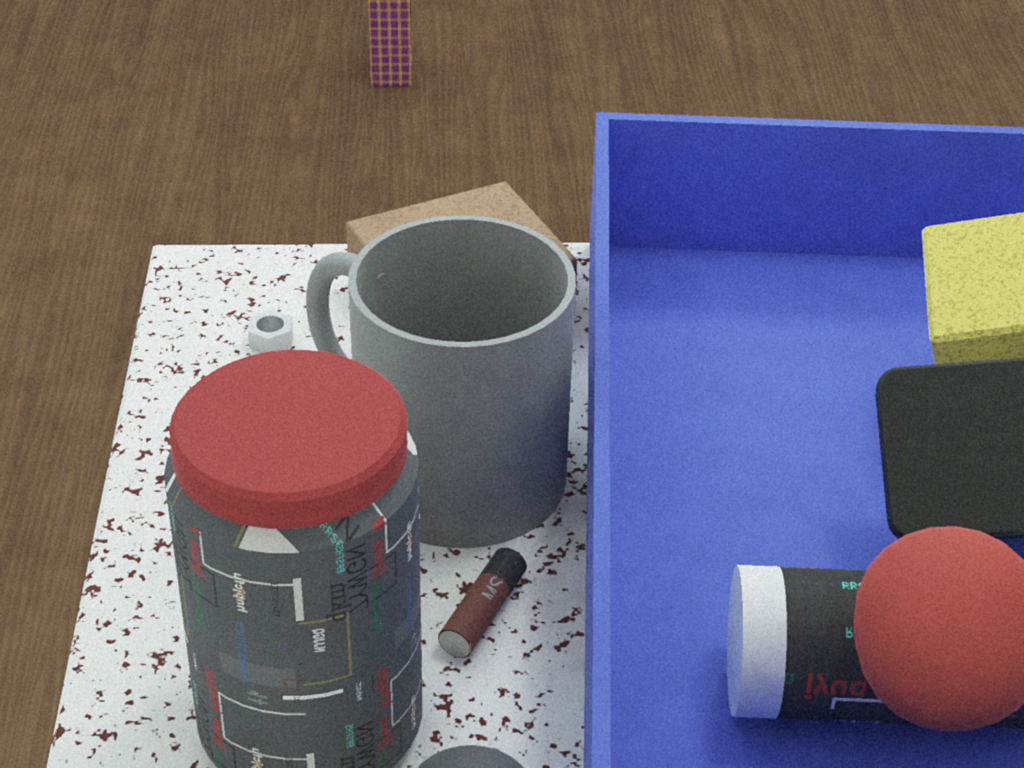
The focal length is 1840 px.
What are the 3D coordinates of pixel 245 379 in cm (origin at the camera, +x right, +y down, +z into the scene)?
(-8.6, -0.1, 59.7)

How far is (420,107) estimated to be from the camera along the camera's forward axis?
7.303 feet

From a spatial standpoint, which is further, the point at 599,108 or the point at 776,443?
the point at 599,108

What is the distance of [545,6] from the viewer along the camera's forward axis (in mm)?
2438

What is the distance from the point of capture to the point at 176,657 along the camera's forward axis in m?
0.694

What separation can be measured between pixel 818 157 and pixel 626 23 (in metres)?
1.575

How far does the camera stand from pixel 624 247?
909 mm

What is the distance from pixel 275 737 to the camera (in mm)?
616

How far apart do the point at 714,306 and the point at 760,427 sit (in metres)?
0.090

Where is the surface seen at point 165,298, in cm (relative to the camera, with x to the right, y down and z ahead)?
(-16.4, -4.1, 87.3)

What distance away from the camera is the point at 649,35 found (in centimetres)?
238.0

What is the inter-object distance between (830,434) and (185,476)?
0.333 meters

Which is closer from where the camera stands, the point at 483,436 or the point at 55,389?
the point at 483,436

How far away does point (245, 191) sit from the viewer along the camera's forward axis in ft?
6.801

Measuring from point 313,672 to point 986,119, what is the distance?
1799 millimetres

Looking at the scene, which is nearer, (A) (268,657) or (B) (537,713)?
(A) (268,657)

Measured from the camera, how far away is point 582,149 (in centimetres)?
215.7
